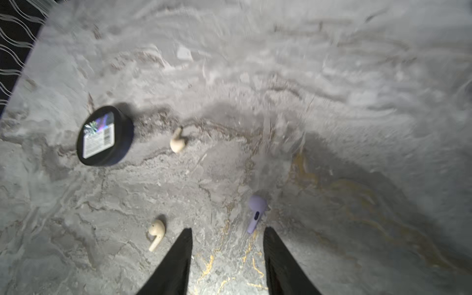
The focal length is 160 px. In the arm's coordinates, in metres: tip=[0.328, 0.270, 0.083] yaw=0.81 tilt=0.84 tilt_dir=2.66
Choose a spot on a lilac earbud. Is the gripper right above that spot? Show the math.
Lilac earbud: pixel (257, 213)
Going straight down, the gripper lands at: (250, 226)
Error right in the image ~ 0.009 m
Error up in the image ~ 0.011 m
Image right, in the arm's axes = (cos(yaw), sin(yaw)) = (cos(0.81), sin(0.81)) = (0.689, 0.724)
Image up, in the arm's axes = (-sin(yaw), cos(yaw)) = (-0.724, 0.689)
Move = error right * image right + error up * image up = 0.009 * (0.689, 0.724) + 0.011 * (-0.724, 0.689) = (-0.002, 0.014) m
New position = tip + move = (0.328, 0.270) + (-0.002, 0.014) = (0.326, 0.284) m
Distance to move = sqrt((-0.002)**2 + 0.014**2) = 0.014 m
Lined up (within 0.02 m)? 0.014 < 0.02, so yes
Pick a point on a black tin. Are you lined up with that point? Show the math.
Black tin: pixel (104, 136)
Going straight down, the gripper lands at: (250, 226)
Error right in the image ~ -0.194 m
Error up in the image ~ 0.097 m
Image right, in the arm's axes = (cos(yaw), sin(yaw)) = (cos(0.81), sin(0.81)) = (0.689, 0.724)
Image up, in the arm's axes = (-sin(yaw), cos(yaw)) = (-0.724, 0.689)
Move = error right * image right + error up * image up = -0.194 * (0.689, 0.724) + 0.097 * (-0.724, 0.689) = (-0.204, -0.074) m
New position = tip + move = (0.328, 0.270) + (-0.204, -0.074) = (0.124, 0.196) m
Distance to move = sqrt((-0.204)**2 + (-0.074)**2) = 0.217 m
Lined up (within 0.02 m)? 0.217 >= 0.02, so no
